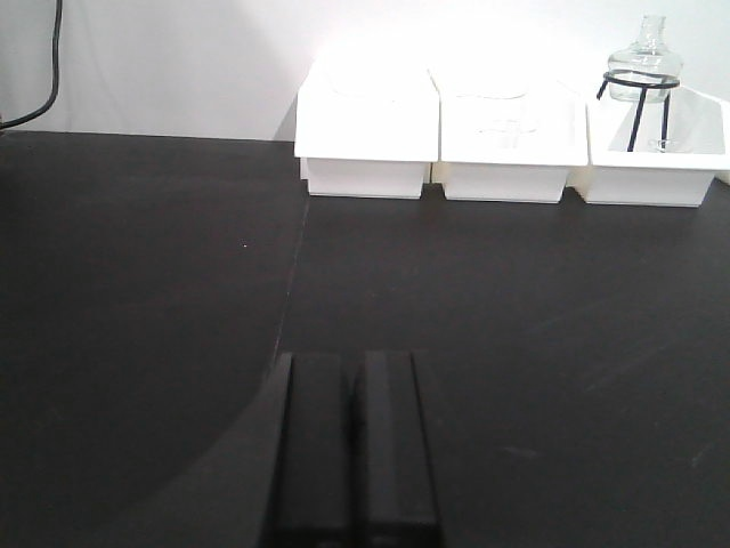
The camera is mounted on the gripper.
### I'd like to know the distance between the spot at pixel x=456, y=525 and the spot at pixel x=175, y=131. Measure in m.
The spot at pixel x=456, y=525 and the spot at pixel x=175, y=131 are 0.83 m apart.

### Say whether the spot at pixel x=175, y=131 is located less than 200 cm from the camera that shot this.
yep

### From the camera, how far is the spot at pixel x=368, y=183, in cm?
The z-distance from the camera to the spot at pixel x=368, y=183 is 63 cm.

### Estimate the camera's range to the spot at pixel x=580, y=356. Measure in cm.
Relative to the camera, the spot at pixel x=580, y=356 sits at a depth of 40 cm.

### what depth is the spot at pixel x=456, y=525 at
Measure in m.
In this image, the depth of the spot at pixel x=456, y=525 is roughly 0.07 m.

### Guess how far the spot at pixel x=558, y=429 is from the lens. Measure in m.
The spot at pixel x=558, y=429 is at a depth of 0.33 m.

